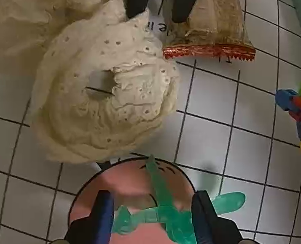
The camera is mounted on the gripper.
Looking at this photo, what's the depth of the green plastic toy at [168, 214]?
A) 0.261 meters
B) 0.546 meters
C) 0.124 meters
D) 1.145 meters
-> C
Can you measure the point at [151, 126] to the point at [223, 203]?
A) 0.055 meters
B) 0.150 meters
C) 0.091 meters
-> A
Give me the difference in range between the point at [268, 88] and the point at [161, 212], the first being farther.
A) 0.032 meters
B) 0.053 meters
-> A
So how far away from us is the point at [42, 48] in this picture?
A) 0.219 meters
B) 0.050 meters
C) 0.105 meters
D) 0.460 meters
-> C
The point at [223, 203] or the point at [75, 44]: which one is farther away from the camera?
A) the point at [223, 203]
B) the point at [75, 44]
-> A
How much is the distance from the green plastic toy at [168, 214] to the point at [268, 88]?
A) 0.028 meters
B) 0.053 meters
C) 0.102 meters
-> C
